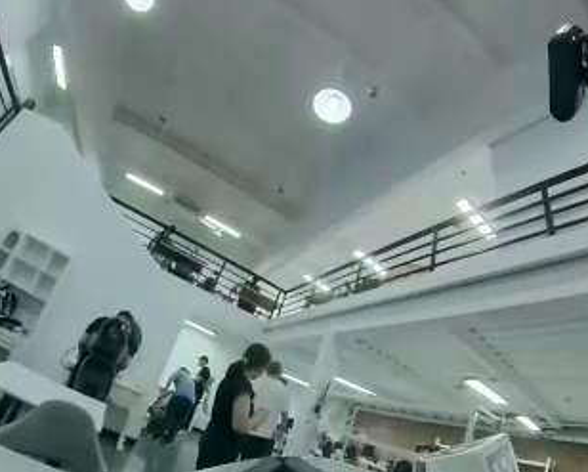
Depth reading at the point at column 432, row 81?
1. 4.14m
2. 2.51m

1

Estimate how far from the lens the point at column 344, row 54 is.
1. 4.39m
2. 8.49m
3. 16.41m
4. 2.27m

1

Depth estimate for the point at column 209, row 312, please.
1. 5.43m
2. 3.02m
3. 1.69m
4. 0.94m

1

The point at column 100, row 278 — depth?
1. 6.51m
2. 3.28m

2

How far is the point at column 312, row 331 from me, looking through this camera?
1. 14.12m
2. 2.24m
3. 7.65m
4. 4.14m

4

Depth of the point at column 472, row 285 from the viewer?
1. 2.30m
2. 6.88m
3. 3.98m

1

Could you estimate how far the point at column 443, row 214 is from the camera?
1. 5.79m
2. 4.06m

1

